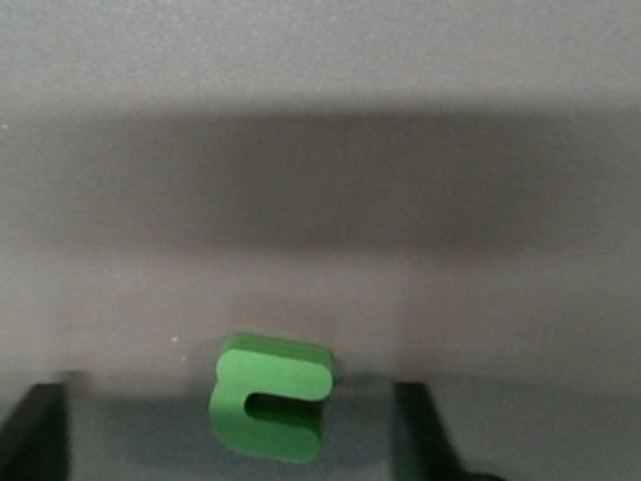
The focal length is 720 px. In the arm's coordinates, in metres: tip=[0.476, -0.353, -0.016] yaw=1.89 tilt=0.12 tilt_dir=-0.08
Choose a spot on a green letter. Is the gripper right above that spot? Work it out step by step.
Green letter: at (272, 398)
Spot straight below the gripper: (228, 411)
Gap right in the image ≈ 0.011 m
Gap up in the image ≈ 0.007 m
Image right, in the arm's axes = (cos(yaw), sin(yaw)) = (cos(1.89), sin(1.89)) = (-0.314, 0.949)
Image up, in the arm's axes = (-sin(yaw), cos(yaw)) = (-0.949, -0.314)
Move = gap right × image right + gap up × image up = 0.011 × (-0.314, 0.949) + 0.007 × (-0.949, -0.314) = (-0.010, 0.008) m
Target = tip + move = (0.476, -0.353) + (-0.010, 0.008) = (0.466, -0.345) m
Length of the move = √((-0.010)² + 0.008²) = 0.013 m
Lined up (within 0.02 m)? 0.013 < 0.02, so yes
